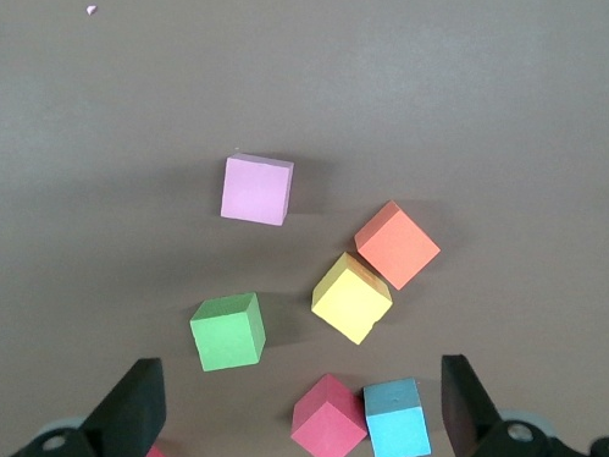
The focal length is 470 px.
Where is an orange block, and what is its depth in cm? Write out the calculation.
Location: (389, 242)
Edges: (374, 266), (415, 225)
Span in the image = sqrt((415 - 374)^2 + (266 - 225)^2) = 58 px
Real span ≈ 5.9 cm
Depth = focal length * real span / span in the image = 470 * 5.9 / 58 = 47.8 cm
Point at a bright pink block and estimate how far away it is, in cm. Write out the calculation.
Location: (327, 425)
Edges: (303, 396), (354, 447)
Span in the image = sqrt((354 - 303)^2 + (447 - 396)^2) = 72 px
Real span ≈ 7.9 cm
Depth = focal length * real span / span in the image = 470 * 7.9 / 72 = 51.6 cm
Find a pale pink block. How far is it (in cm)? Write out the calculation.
Location: (256, 182)
Edges: (223, 184), (288, 193)
Span in the image = sqrt((288 - 223)^2 + (193 - 184)^2) = 66 px
Real span ≈ 6.6 cm
Depth = focal length * real span / span in the image = 470 * 6.6 / 66 = 47.0 cm
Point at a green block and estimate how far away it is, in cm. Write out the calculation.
Location: (227, 328)
Edges: (221, 297), (235, 365)
Span in the image = sqrt((235 - 221)^2 + (365 - 297)^2) = 69 px
Real span ≈ 7.6 cm
Depth = focal length * real span / span in the image = 470 * 7.6 / 69 = 51.8 cm
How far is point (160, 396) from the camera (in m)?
0.15
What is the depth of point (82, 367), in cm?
55.5
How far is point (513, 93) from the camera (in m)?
0.51
